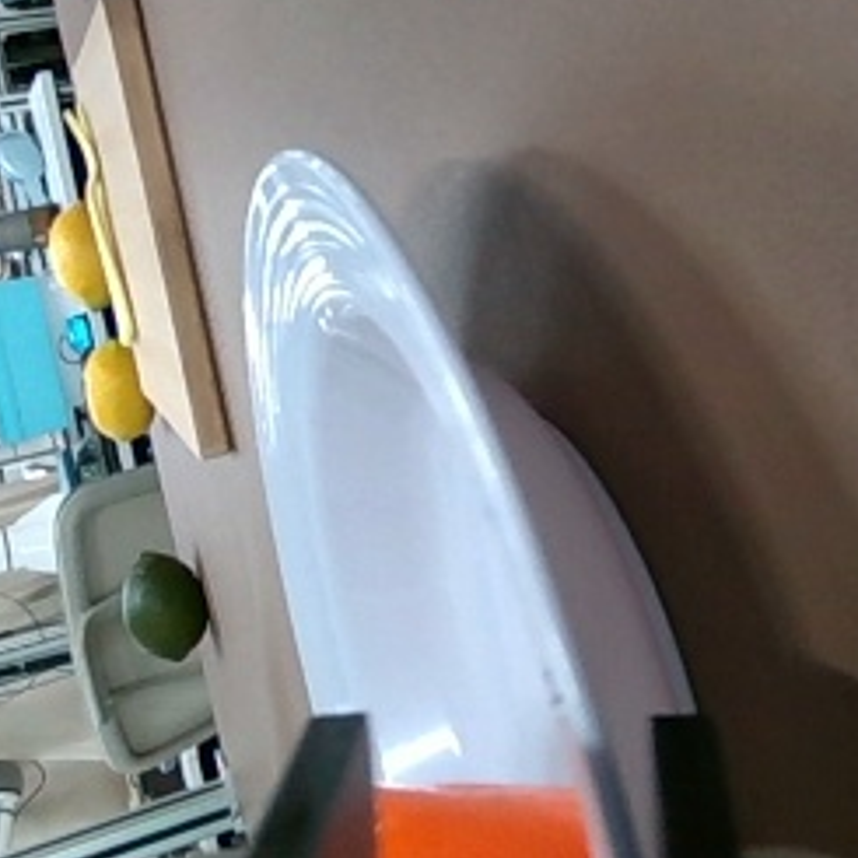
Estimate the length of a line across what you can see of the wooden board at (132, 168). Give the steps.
Real size ≈ 23.9 cm
Endpoints: (97, 5), (194, 450)
Size in the image = sqrt((194 - 97)^2 + (450 - 5)^2) = 455 px
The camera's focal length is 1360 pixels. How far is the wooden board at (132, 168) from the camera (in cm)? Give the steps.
Depth = focal length * real size / size in the image = 1360 * 23.9 / 455 = 71.4 cm
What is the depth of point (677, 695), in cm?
19.7
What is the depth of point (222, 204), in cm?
56.1
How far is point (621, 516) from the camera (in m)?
0.224
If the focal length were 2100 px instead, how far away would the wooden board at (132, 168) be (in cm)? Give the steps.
Depth = focal length * real size / size in the image = 2100 * 23.9 / 455 = 110.3 cm
